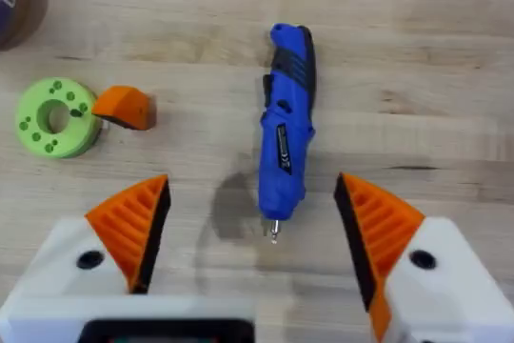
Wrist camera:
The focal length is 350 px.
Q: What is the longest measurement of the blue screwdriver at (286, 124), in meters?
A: 0.202 m
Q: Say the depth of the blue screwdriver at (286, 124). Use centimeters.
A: 34.8 cm
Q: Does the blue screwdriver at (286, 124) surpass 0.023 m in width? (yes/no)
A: yes
